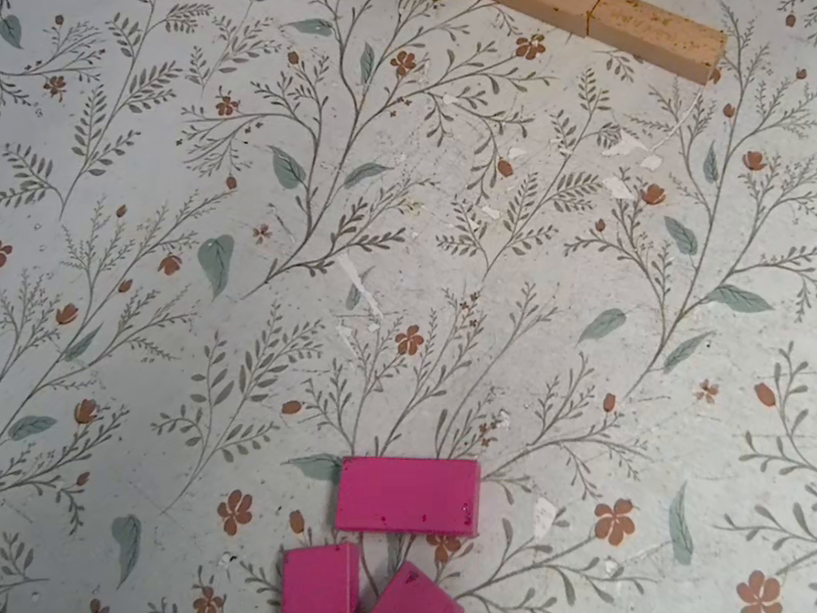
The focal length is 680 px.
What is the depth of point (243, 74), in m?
0.404
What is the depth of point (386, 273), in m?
0.345
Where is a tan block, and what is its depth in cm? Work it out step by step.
Location: (669, 40)
Edges: (591, 12), (718, 60)
Size in the image = √((718 − 591)² + (60 − 12)²) = 136 px
Physical size ≈ 7.5 cm
Distance = focal length × physical size ÷ size in the image = 680 × 7.5 ÷ 136 = 37.5 cm
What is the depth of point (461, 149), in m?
0.372
